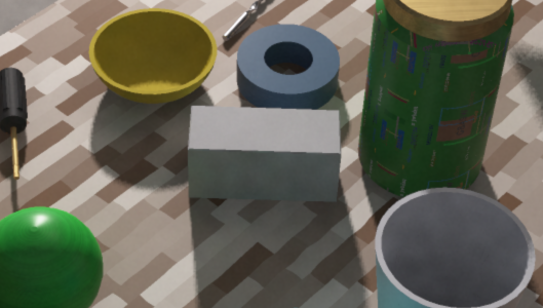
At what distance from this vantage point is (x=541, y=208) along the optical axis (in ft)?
2.605

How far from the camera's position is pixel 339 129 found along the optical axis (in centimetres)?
77.4

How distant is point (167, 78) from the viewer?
0.855 m

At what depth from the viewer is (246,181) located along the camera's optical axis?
2.554 feet

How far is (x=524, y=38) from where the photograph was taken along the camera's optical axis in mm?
901

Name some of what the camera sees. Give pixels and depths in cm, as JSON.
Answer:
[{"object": "ball", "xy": [39, 269], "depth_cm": 67.6}, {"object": "cup", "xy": [454, 271], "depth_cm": 70.2}, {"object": "screwdriver", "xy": [11, 108], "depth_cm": 81.3}]

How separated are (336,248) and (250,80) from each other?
0.435 ft

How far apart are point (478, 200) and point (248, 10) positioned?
0.292 meters

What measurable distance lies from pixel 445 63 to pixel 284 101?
155mm

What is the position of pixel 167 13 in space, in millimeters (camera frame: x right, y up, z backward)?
(-68, 92, -867)

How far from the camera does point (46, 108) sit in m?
0.838

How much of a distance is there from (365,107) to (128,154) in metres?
0.151

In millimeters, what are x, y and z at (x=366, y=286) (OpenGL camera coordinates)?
(55, -76, -749)

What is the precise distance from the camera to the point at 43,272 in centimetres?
67.6

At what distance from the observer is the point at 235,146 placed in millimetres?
762
